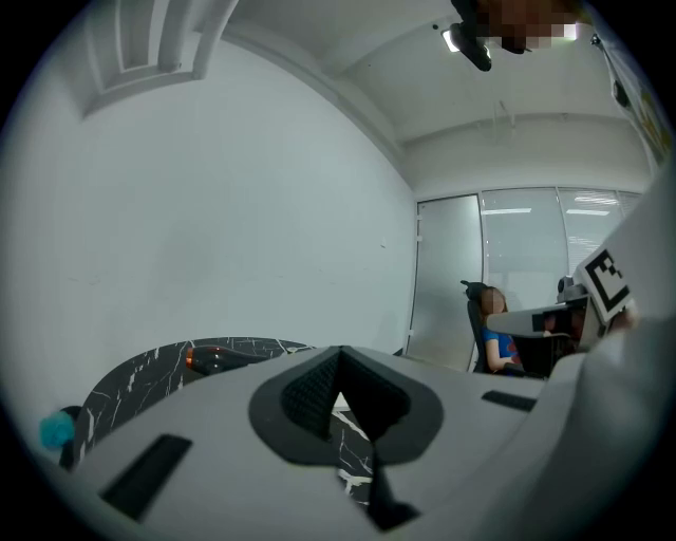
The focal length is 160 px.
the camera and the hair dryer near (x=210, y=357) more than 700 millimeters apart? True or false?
false
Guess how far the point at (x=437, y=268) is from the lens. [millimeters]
1863 millimeters
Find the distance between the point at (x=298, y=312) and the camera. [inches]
35 inches
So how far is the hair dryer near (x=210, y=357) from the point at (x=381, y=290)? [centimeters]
142 centimeters
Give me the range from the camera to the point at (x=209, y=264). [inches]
23 inches
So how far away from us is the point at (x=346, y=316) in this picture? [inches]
47 inches
